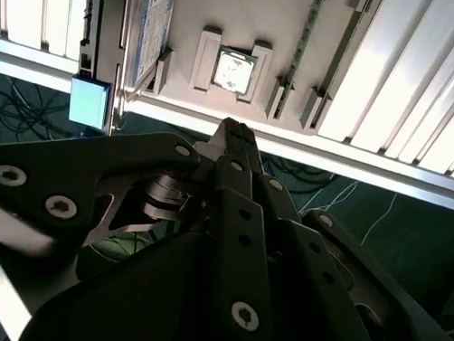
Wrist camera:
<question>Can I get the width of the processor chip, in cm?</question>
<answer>3.2</answer>
